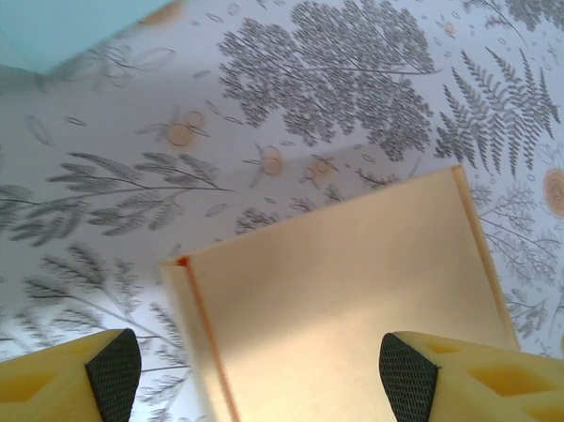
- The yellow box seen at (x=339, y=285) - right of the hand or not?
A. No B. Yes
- B
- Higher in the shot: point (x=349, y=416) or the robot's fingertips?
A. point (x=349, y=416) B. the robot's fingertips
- B
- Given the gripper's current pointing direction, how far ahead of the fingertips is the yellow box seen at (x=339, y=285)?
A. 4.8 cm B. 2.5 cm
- A
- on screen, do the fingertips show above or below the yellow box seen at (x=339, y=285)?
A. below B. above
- A
